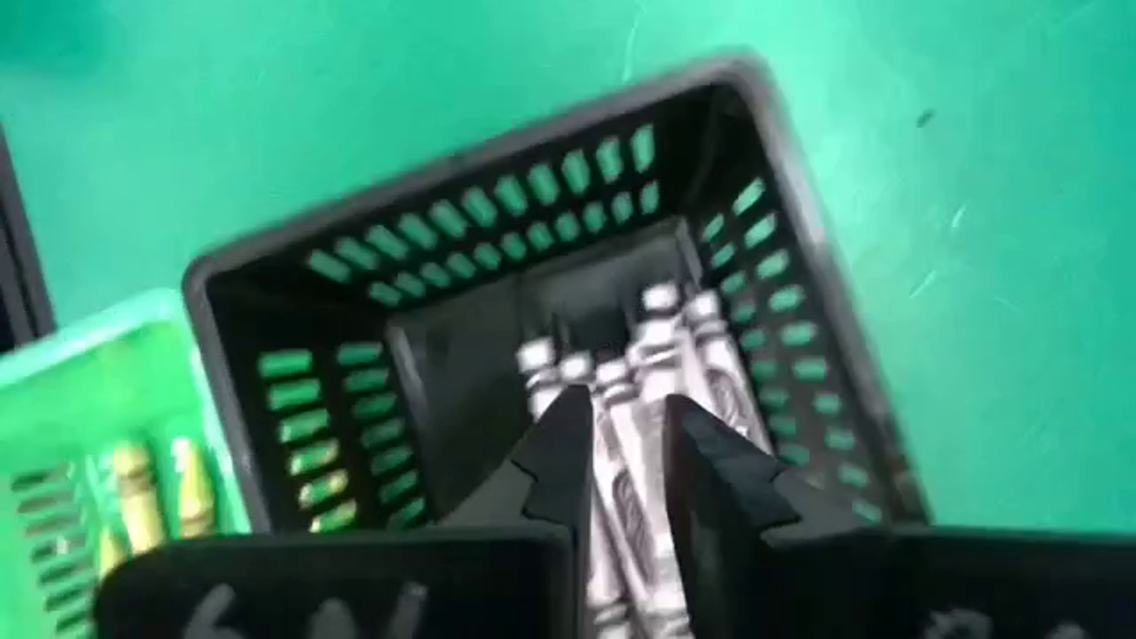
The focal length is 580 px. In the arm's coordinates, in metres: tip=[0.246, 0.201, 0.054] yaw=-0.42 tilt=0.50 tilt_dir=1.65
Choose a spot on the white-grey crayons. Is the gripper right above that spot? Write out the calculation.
White-grey crayons: pixel (666, 355)
Spot straight below the gripper: (658, 403)
Error right in the picture ≈ 0.004 m
Error up in the picture ≈ 0.013 m
Picture right, in the arm's axes = (cos(yaw), sin(yaw)) = (cos(-0.42), sin(-0.42)) = (0.913, -0.408)
Picture up, in the arm's axes = (-sin(yaw), cos(yaw)) = (0.408, 0.913)
Move = error right · picture right + error up · picture up = 0.004 · (0.913, -0.408) + 0.013 · (0.408, 0.913) = (0.009, 0.010) m
Target = tip + move = (0.246, 0.201) + (0.009, 0.010) = (0.255, 0.211) m
Distance to move = √(0.009² + 0.010²) = 0.013 m
Lined up (within 0.02 m)? 0.013 < 0.02, so yes
